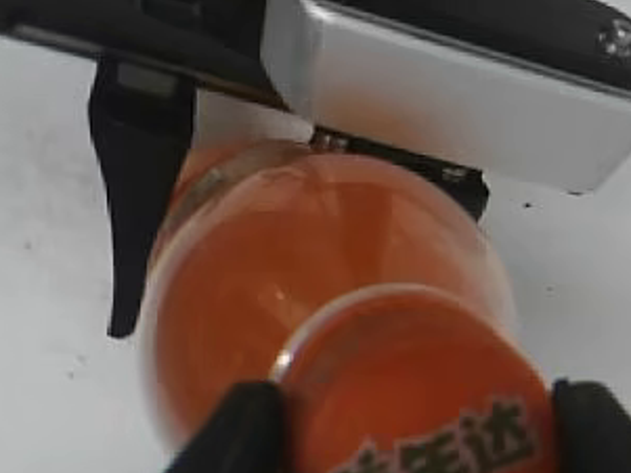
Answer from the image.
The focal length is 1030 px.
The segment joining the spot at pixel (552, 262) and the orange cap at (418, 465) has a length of 263 mm.
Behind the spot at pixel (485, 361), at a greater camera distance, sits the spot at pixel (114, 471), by 230 mm.
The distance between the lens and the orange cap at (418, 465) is 103 mm.
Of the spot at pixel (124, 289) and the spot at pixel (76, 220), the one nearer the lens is the spot at pixel (124, 289).
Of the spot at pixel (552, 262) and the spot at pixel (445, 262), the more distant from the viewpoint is the spot at pixel (552, 262).
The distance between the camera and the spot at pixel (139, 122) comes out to 246 mm.
